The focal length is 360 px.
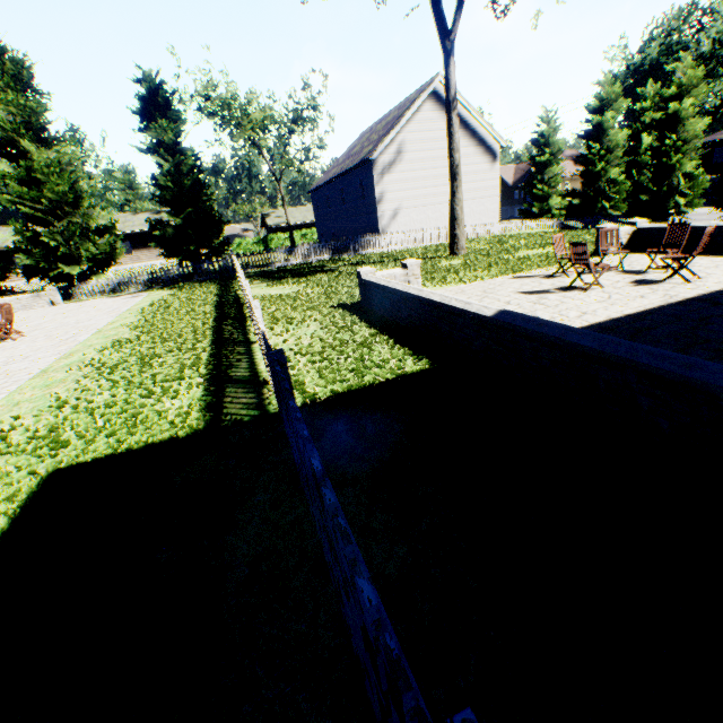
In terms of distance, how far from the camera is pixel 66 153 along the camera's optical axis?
20938mm

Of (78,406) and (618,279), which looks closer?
(78,406)

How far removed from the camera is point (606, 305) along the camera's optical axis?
730 centimetres

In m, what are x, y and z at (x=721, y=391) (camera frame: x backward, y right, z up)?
(-2.67, 2.65, -0.22)

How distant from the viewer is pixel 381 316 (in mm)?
8992

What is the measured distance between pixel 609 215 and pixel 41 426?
38.3 metres

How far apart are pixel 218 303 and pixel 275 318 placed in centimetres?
477

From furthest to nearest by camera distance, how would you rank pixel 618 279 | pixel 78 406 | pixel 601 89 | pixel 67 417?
pixel 601 89
pixel 618 279
pixel 78 406
pixel 67 417

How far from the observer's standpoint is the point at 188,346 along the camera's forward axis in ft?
28.5

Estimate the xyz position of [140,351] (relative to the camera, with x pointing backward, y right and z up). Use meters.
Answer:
(-8.70, -5.32, 0.23)

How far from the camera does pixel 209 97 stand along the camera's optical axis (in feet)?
121

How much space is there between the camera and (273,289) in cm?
1550

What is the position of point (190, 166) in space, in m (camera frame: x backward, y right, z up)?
(-23.09, -10.93, 12.45)

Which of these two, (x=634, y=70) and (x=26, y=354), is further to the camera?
(x=634, y=70)

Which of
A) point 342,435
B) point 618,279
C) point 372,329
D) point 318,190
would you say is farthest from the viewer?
point 318,190

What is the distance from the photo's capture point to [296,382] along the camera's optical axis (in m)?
5.82

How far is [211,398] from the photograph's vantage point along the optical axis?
571 centimetres

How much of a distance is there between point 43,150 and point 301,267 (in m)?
14.7

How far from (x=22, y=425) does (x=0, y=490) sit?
2.12m

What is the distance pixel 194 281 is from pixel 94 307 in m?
6.15

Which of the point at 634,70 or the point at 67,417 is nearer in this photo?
the point at 67,417

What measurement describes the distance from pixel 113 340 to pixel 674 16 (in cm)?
8822

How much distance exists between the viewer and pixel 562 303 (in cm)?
785
